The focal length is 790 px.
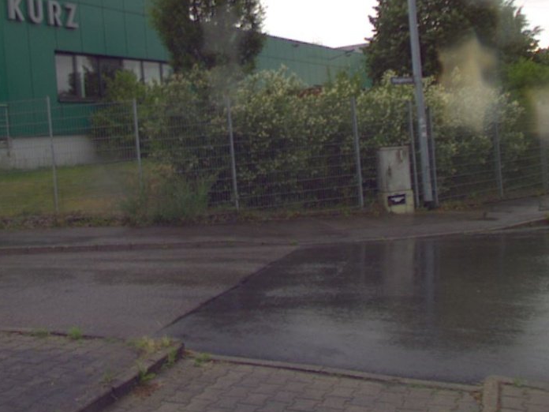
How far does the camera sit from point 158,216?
13.6 meters

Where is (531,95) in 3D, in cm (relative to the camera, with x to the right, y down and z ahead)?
(682, -288, 2175)

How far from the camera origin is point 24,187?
16595 millimetres

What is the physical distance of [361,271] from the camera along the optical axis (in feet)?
50.2

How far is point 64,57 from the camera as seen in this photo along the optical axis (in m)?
23.5

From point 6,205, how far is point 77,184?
7.17 feet

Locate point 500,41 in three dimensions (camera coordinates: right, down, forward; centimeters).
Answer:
(651, -464, 2333)

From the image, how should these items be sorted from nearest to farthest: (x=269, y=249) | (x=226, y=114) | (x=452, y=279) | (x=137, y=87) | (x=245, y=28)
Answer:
(x=269, y=249), (x=226, y=114), (x=452, y=279), (x=245, y=28), (x=137, y=87)

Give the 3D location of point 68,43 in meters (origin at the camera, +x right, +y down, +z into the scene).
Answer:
(-6.35, -4.87, 23.46)

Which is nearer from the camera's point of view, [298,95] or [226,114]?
[226,114]

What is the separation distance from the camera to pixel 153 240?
12079 millimetres

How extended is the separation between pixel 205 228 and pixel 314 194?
355 centimetres

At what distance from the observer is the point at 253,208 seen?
596 inches

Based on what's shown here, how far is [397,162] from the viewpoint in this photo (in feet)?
50.8

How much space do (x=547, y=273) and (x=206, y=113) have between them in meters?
9.59

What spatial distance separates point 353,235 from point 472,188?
5.43 meters

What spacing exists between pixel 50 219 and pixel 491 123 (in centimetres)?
993

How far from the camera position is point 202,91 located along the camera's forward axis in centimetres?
1557

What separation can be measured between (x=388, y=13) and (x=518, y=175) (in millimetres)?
6577

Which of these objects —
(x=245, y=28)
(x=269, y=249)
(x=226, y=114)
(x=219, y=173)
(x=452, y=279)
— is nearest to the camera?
(x=269, y=249)

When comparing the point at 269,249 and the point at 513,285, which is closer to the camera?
the point at 269,249

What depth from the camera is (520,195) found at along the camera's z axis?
60.5 ft
